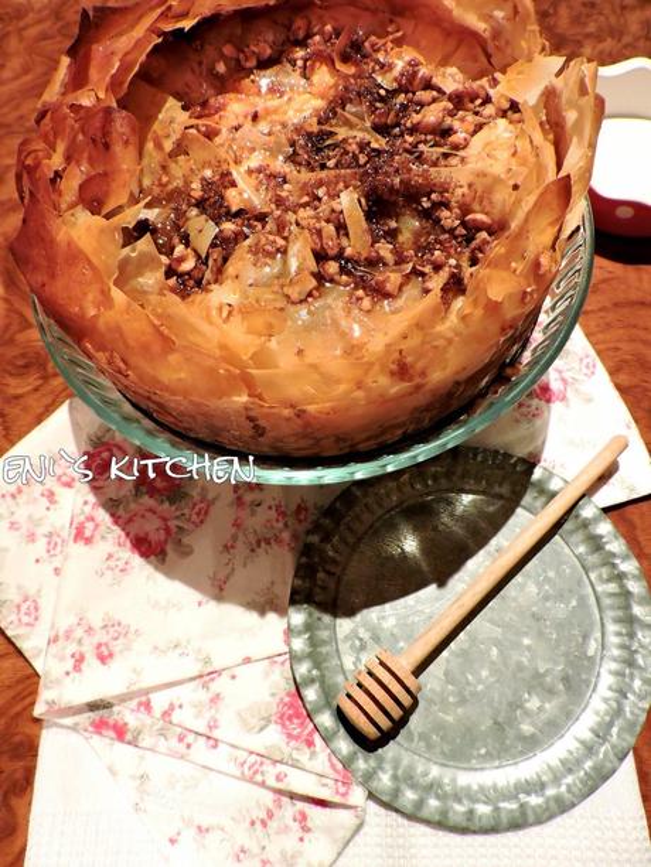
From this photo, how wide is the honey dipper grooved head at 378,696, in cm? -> 2.5 cm
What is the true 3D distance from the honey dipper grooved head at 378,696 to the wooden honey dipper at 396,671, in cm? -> 1.2 cm
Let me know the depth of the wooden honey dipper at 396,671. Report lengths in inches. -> 19.0 in
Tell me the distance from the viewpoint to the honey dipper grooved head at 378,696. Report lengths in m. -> 0.480 m
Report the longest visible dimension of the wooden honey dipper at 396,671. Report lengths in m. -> 0.157 m
